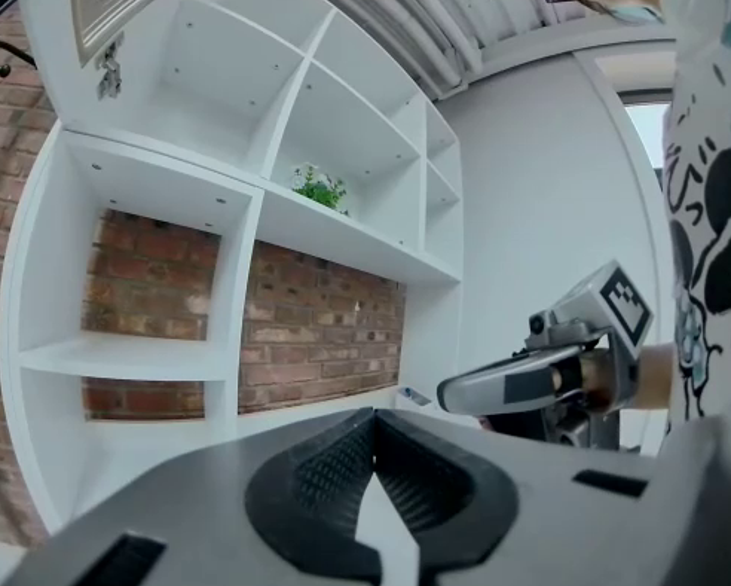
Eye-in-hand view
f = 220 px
For this image, determine the depth of the spot at pixel (482, 277). I need it in inches. Roughly is fine. Answer in JSON.
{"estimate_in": 40}
Using depth, how far is the spot at pixel (477, 240) from the spot at pixel (535, 119)? I need it in inches. Roughly is fine. Answer in JSON.
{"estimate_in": 32}
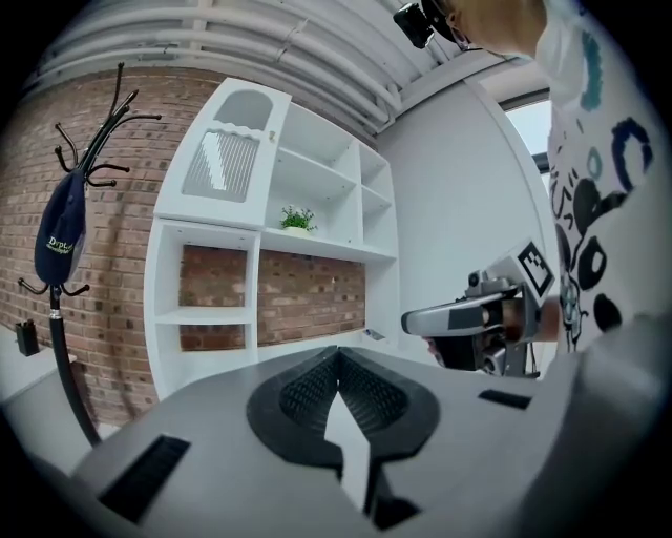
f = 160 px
For this image, determine the depth of the spot at pixel (464, 368). I need it in inches. Roughly is fine. Answer in JSON.
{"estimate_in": 6}
Using depth, how far is the spot at pixel (202, 220) from the spot at pixel (223, 297)? I need it in inches. Roughly is fine. Answer in JSON.
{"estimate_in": 15}
